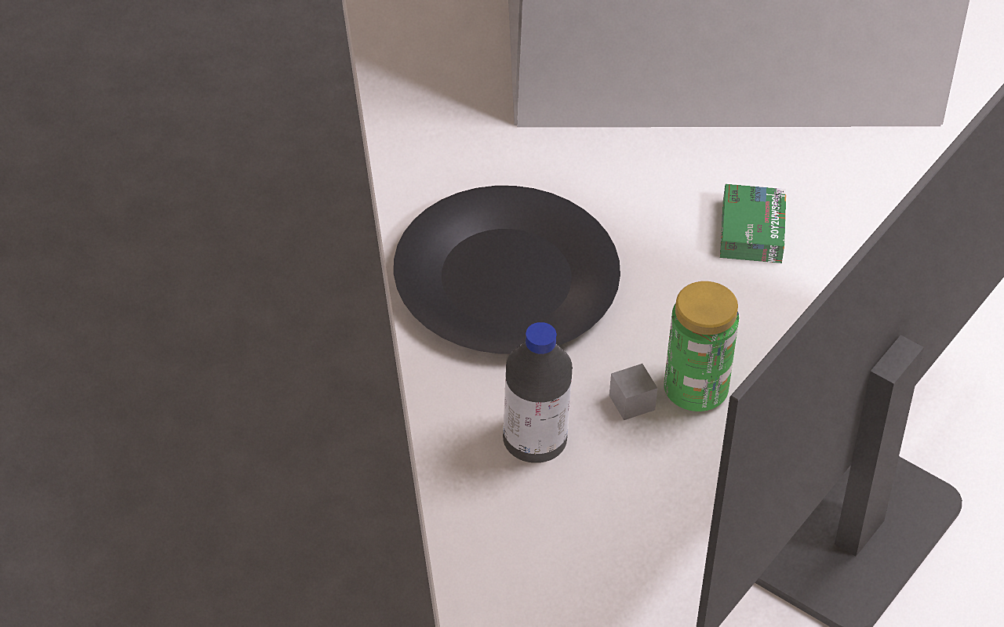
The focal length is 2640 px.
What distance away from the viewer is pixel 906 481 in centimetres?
268.4

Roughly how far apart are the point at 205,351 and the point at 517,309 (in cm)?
96.0

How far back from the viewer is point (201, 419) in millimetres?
3605

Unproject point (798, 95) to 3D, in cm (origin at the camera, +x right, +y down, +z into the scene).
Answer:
(33.6, -24.8, 299.2)

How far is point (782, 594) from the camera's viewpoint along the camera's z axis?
8.495 ft

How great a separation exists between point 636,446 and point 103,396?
114.1 cm

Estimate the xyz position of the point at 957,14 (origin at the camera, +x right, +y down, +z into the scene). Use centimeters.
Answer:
(50.1, -33.0, 290.5)

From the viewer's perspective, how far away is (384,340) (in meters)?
3.708

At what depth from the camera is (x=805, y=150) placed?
3.005m

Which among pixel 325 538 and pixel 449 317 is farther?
pixel 325 538

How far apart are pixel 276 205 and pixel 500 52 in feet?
2.804

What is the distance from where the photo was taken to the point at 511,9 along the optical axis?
3066 mm

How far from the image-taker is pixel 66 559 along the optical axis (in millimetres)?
3446

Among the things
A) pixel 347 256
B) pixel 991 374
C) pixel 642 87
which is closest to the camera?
pixel 991 374

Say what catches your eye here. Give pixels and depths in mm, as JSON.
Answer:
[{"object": "cube", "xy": [633, 391], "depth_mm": 2718}, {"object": "jar", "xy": [701, 346], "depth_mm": 2663}]

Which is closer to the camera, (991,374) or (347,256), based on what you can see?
(991,374)

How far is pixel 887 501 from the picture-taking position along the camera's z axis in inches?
103.17

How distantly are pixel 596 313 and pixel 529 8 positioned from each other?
0.347m
